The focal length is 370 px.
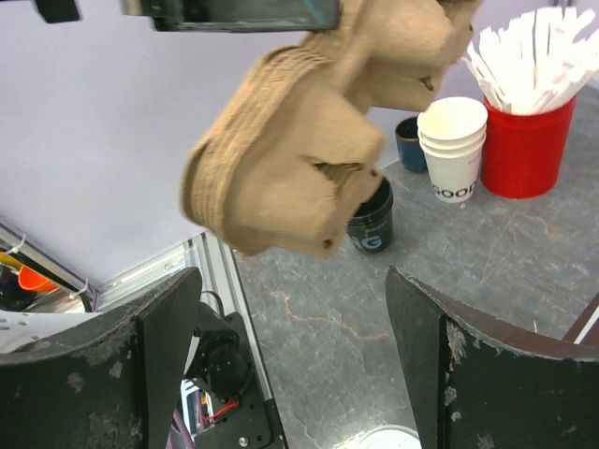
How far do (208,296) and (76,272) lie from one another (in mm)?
279

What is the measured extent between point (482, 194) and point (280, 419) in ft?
1.461

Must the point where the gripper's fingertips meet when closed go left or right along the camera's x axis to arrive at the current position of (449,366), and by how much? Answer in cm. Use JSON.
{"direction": "right", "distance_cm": 3.8}

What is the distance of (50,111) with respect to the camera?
50.4cm

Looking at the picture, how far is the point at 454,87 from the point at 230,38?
43.4cm

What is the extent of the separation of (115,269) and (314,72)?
0.688 meters

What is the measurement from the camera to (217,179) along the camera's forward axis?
0.509 feet

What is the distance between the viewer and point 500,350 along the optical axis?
2.69 inches

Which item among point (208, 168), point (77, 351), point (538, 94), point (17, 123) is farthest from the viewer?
point (17, 123)

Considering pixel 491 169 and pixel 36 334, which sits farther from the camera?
pixel 491 169

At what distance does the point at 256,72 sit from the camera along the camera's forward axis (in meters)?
0.163

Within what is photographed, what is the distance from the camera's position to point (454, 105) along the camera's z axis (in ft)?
1.676

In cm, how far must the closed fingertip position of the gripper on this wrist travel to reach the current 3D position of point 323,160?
5.6

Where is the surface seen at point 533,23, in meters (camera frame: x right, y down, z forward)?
(0.291, -0.250, 0.449)

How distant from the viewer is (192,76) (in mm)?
535

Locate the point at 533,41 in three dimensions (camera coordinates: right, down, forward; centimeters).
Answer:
(30.0, -23.5, 46.2)

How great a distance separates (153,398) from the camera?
98 mm

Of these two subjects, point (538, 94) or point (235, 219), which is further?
point (538, 94)

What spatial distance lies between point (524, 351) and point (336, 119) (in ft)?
0.412

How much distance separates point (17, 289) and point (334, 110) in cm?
83.6

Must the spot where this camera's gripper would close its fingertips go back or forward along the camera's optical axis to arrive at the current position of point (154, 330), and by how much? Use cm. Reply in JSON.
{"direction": "back", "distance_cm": 5.0}

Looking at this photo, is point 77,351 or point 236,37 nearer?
point 77,351

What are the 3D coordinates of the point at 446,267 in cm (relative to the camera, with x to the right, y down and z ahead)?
(21.1, 5.9, 51.8)

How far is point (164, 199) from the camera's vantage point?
2.154 feet

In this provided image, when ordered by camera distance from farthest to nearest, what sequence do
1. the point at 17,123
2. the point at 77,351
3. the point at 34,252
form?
the point at 34,252
the point at 17,123
the point at 77,351

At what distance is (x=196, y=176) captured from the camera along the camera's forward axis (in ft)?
0.528

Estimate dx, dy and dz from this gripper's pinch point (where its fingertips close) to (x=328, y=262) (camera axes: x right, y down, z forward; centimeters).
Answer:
(5.1, 3.9, 44.3)
